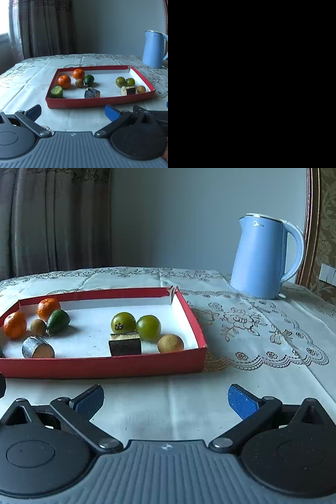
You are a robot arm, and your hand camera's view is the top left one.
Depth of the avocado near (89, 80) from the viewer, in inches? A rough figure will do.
12 inches
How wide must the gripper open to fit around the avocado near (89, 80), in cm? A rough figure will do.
3 centimetres
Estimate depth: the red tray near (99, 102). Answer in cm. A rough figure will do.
22 centimetres
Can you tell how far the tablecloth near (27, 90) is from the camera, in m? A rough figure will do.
0.32 metres
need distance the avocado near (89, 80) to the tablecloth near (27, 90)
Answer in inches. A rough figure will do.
9 inches
